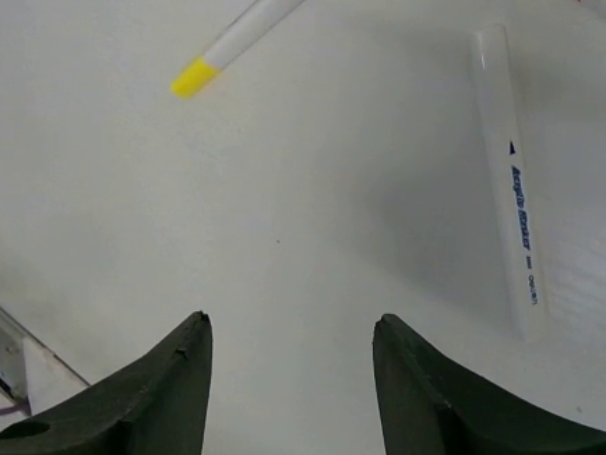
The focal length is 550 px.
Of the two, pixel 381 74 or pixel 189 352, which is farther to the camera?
pixel 381 74

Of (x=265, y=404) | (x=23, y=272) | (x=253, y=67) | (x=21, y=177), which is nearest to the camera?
(x=253, y=67)

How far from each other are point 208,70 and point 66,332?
300mm

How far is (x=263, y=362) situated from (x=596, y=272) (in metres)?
0.195

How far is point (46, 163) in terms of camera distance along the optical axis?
0.398 m

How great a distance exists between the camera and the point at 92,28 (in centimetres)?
32.1

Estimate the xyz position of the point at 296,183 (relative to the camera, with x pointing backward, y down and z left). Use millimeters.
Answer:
(-272, -21, 3)

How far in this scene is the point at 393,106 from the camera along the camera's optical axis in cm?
22.9

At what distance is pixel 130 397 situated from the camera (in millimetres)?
87

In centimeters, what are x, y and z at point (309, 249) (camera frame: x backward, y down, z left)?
(-28.0, 1.1, -0.3)

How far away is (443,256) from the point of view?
23.8cm

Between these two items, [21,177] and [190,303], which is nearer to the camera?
[190,303]

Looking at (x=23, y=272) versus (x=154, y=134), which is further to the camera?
(x=23, y=272)

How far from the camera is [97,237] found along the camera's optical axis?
15.40 inches

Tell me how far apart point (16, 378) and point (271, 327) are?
367 mm

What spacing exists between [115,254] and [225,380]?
118mm

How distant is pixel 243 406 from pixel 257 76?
8.32 inches

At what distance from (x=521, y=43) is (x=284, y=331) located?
0.191 m

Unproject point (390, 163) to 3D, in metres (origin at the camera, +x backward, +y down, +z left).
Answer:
(-0.238, -0.027, -0.038)

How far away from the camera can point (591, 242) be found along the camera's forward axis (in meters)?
0.201

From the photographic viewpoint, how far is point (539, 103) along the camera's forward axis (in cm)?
19.6

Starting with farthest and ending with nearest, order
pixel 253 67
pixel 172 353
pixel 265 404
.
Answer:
1. pixel 265 404
2. pixel 253 67
3. pixel 172 353

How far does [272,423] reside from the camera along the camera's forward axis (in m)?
0.344
